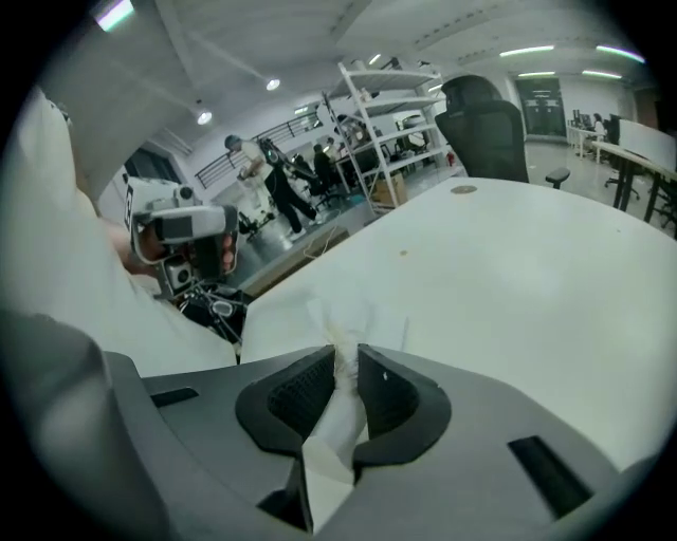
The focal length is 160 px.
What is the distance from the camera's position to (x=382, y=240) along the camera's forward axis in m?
0.266

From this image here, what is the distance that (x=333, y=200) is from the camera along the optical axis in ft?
11.150

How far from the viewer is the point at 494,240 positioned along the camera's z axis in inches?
6.11

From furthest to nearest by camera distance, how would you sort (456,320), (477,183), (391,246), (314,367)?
1. (477,183)
2. (391,246)
3. (456,320)
4. (314,367)

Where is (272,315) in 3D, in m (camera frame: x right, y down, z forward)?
(-0.121, 0.074, 0.240)

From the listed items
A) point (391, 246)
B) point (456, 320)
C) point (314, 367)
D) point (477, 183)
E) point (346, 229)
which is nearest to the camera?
point (314, 367)

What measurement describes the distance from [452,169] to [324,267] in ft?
11.190

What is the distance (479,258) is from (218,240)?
306 millimetres

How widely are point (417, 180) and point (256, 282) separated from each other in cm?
309.5

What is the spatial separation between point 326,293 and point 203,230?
0.539 ft

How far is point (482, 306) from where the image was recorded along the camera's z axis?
0.370 ft

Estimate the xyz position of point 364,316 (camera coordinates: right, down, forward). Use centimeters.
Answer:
(1.7, 4.5, 14.9)

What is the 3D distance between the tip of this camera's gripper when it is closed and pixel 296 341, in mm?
94

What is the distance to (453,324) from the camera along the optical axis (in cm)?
11.6

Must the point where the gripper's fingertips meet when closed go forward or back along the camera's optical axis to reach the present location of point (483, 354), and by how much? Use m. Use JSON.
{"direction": "back", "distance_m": 0.019}

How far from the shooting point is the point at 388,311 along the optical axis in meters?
0.157

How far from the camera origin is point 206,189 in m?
4.597

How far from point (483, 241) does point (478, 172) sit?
2.742ft

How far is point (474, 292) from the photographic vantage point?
0.127m

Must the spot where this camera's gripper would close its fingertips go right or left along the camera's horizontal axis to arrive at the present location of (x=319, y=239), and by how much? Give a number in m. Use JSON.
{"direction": "left", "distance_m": 0.365}

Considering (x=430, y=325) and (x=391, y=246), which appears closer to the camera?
(x=430, y=325)

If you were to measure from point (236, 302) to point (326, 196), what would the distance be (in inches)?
115.63

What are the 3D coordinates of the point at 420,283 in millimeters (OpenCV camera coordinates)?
(80, 15, 165)

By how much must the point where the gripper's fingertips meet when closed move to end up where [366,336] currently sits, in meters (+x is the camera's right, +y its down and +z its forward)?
(0.024, 0.005, 0.024)

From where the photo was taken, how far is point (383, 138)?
1.506 meters

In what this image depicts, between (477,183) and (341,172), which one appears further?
(341,172)

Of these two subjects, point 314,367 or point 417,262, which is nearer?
point 314,367
